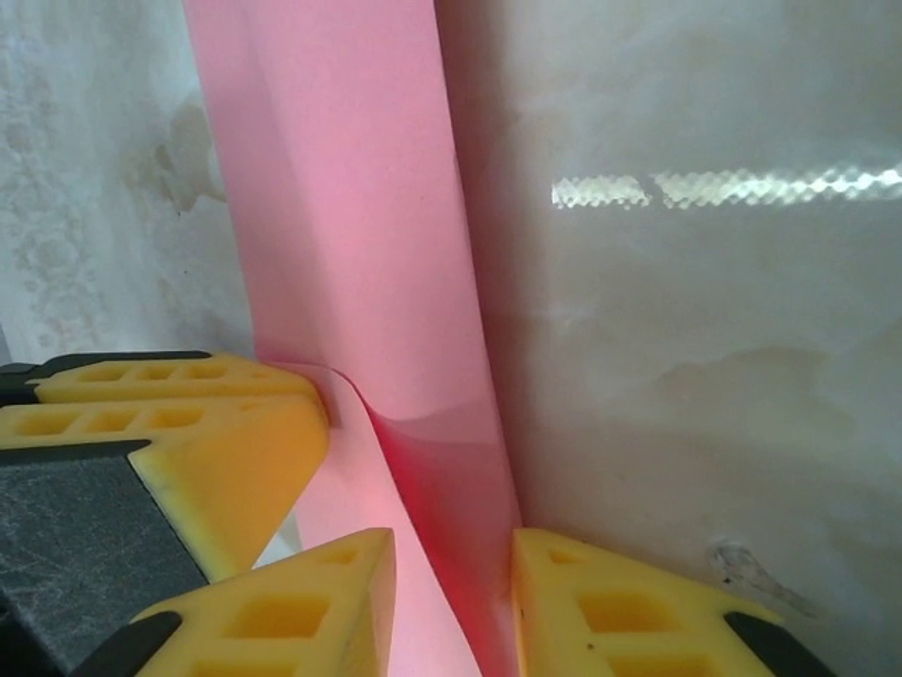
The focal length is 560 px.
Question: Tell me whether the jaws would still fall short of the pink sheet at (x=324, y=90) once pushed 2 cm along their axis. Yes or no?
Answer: yes

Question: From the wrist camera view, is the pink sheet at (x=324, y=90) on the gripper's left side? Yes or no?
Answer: yes

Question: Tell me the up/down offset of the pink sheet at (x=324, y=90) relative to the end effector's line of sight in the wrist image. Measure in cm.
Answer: 7.0 up

